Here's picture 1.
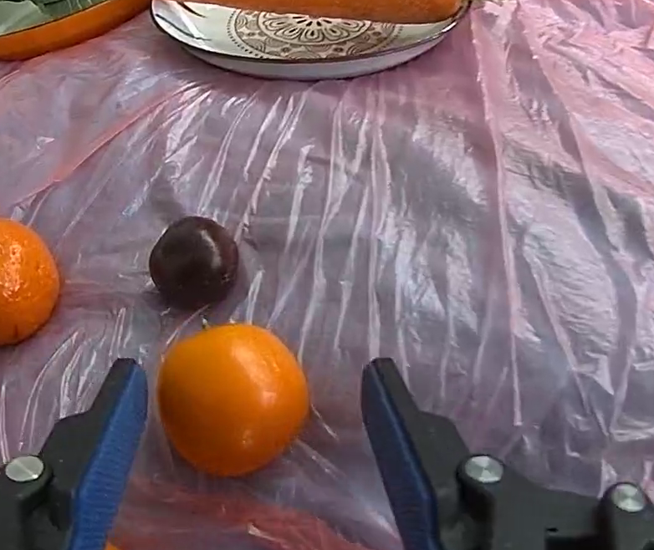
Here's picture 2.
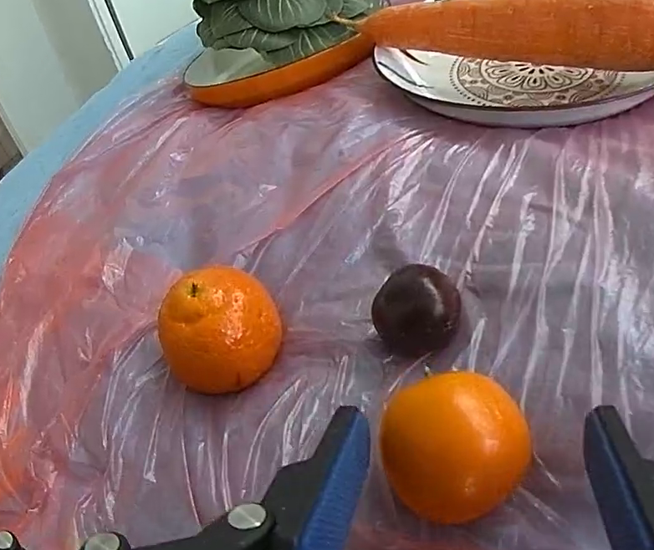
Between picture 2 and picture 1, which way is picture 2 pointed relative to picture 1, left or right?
Left.
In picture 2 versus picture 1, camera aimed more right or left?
Left.
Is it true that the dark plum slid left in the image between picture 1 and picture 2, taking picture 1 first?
No.
